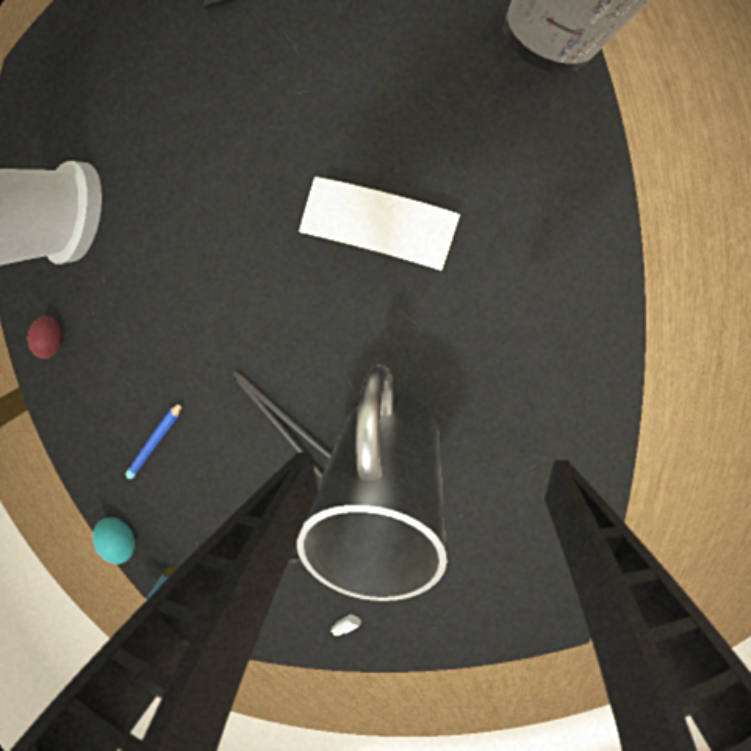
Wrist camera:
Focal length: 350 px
left-right and up-down from the gripper's centerline to the block (centimetres; positive means right and up): -3.0, 7.5
left-right and up-down from the gripper's centerline to the mug (centimetres; use signs: + is right and up): -1.5, -3.5
left-right and up-down from the gripper's centerline to the ball seen at (113, 540) (centimetres; count right and up as positive): -35.8, -20.2
left-right and up-down from the gripper's centerline to the ball seen at (44, 337) (centimetres; positive means right and up): -35.2, 2.9
